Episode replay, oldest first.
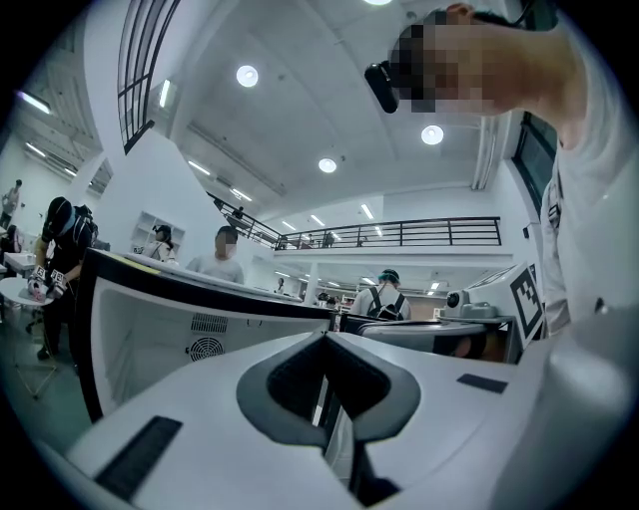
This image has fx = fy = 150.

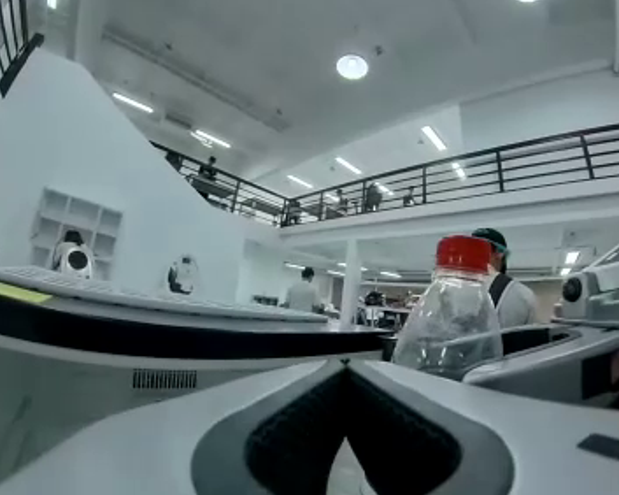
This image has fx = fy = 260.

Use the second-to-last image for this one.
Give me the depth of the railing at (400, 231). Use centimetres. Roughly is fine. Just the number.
408
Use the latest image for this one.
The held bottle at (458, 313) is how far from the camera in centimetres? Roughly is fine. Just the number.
12
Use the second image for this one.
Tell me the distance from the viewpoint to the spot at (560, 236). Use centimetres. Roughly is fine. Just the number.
295
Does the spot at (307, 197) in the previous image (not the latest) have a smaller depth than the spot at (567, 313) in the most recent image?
no
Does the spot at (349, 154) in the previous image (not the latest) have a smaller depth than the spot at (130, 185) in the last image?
no
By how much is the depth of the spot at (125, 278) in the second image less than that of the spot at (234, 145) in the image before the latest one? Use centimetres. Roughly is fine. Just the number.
123
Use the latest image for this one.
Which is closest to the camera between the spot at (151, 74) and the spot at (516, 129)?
spot at (516, 129)
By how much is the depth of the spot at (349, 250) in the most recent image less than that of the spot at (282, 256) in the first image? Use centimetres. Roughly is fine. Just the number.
87
